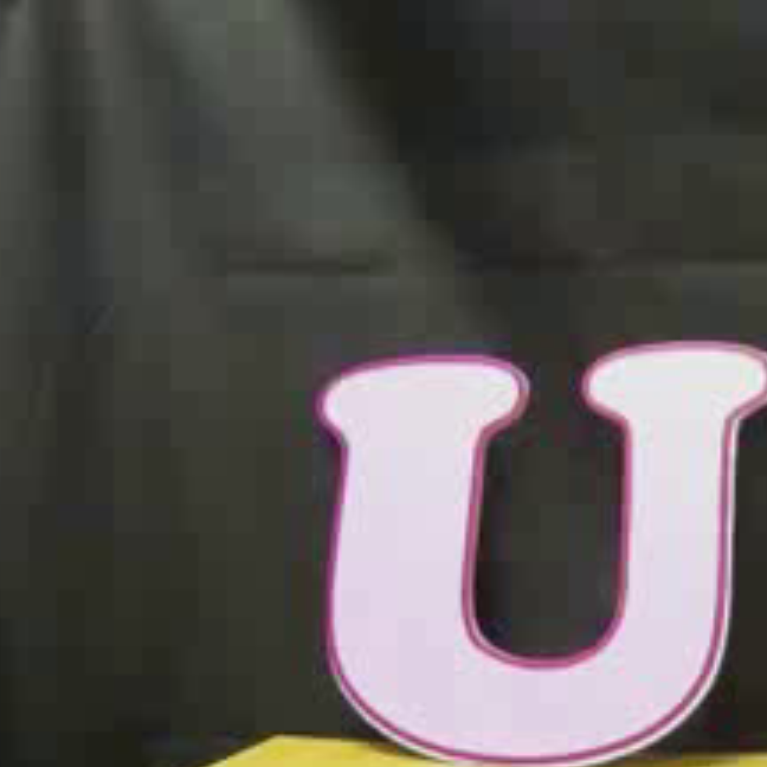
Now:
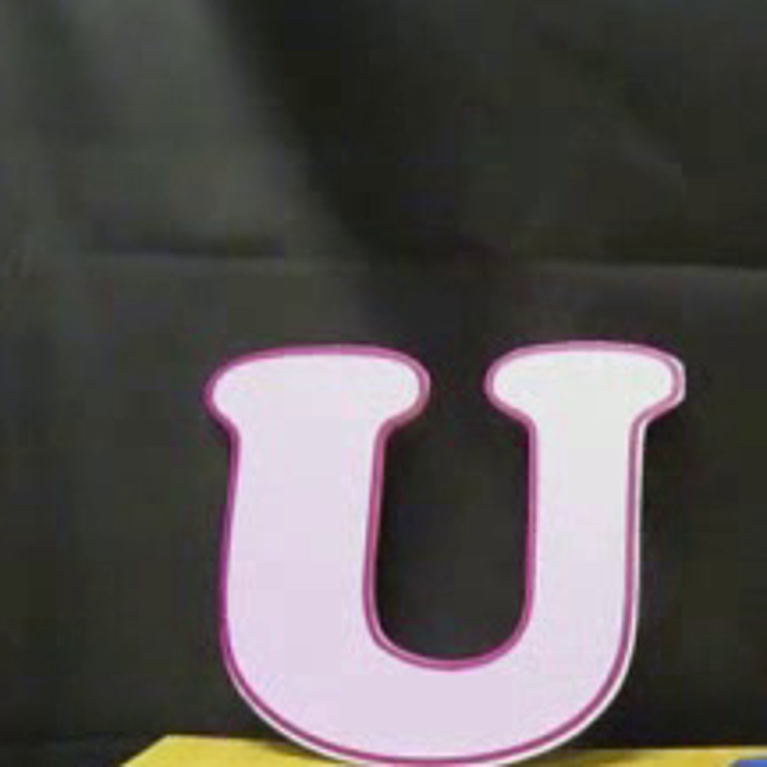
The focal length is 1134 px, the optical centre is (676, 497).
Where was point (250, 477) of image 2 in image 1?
[356, 484]
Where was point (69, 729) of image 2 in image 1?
[179, 729]
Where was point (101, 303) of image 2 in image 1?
[217, 322]
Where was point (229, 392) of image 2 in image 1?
[337, 402]
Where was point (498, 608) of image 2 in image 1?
[594, 609]
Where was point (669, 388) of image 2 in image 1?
[761, 385]
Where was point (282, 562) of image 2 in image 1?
[384, 566]
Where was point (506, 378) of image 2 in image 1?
[601, 380]
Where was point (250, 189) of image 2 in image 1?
[355, 208]
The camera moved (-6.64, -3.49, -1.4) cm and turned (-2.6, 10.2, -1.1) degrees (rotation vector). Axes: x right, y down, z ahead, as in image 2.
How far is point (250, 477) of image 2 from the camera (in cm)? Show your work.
In image 1: (356, 484)
Lens distortion: too large to triangulate
Estimated depth ~ 72.4 cm
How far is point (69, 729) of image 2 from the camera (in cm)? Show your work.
In image 1: (179, 729)
Lens distortion: too large to triangulate
Estimated depth ~ 69.3 cm
